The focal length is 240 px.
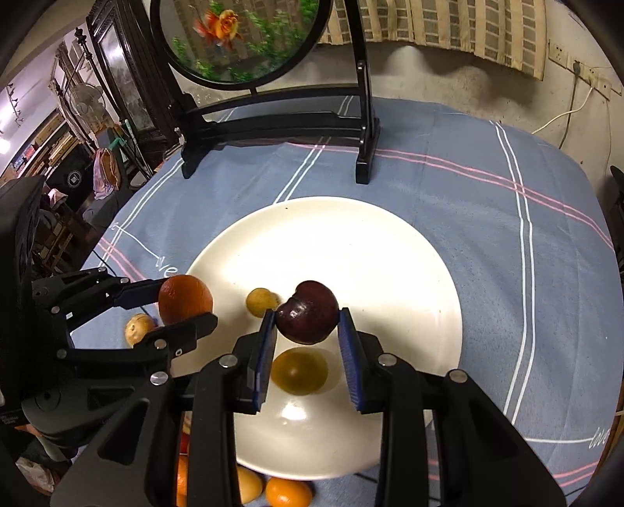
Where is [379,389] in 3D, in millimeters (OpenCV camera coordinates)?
(23, 44, 68)

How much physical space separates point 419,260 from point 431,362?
0.285ft

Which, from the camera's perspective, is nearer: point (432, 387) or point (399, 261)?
point (432, 387)

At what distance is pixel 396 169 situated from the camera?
29.0 centimetres

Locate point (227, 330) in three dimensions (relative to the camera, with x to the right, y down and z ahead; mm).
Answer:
(-77, 71, 210)

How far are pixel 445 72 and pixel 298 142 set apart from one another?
706 mm

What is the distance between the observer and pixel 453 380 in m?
0.062

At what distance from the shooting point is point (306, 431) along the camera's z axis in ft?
0.494

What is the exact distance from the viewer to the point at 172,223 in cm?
33.0

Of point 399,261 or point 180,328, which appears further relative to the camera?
point 399,261

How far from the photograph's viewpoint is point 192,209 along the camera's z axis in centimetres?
33.7

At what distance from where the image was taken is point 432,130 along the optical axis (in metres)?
0.310

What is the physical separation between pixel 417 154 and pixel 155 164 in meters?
1.842

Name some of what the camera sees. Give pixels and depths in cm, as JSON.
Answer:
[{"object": "dark plum", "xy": [307, 312], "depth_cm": 10.7}]

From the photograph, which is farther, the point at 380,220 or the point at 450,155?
the point at 450,155

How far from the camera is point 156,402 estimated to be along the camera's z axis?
5.2 cm

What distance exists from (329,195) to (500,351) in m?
0.259

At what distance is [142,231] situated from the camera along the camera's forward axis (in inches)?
13.45
